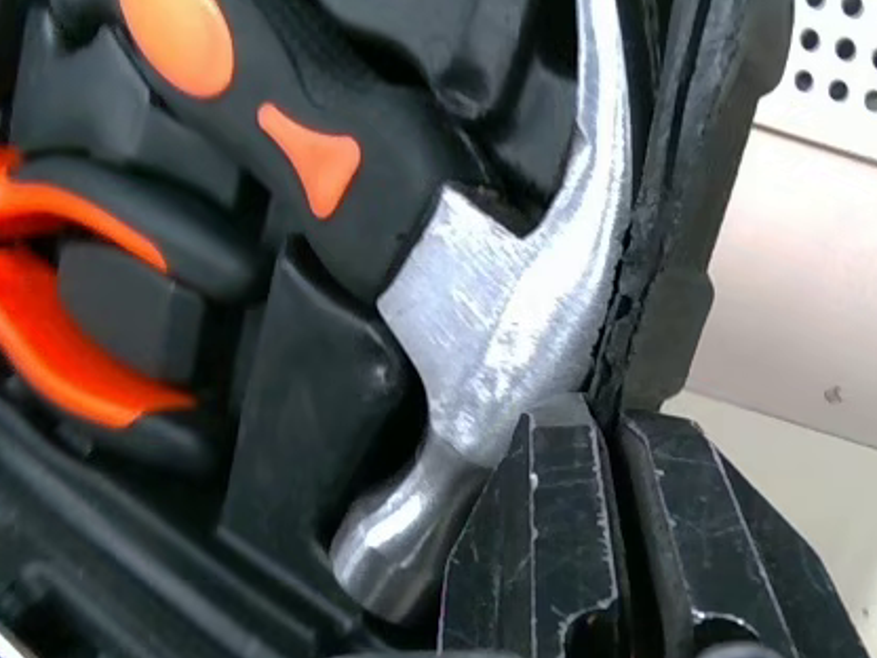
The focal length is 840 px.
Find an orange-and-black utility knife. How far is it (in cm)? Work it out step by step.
Pixel: (355, 148)
Edges: (194, 128), (305, 6)
Span in the image = √((305 - 194)² + (128 - 6)²) = 165 px
True span ≈ 2.7 cm
Distance = focal length × true span / span in the image = 840 × 2.7 / 165 = 13.7 cm
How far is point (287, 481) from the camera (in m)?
0.15
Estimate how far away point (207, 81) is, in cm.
13.2
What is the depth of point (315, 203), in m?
0.13
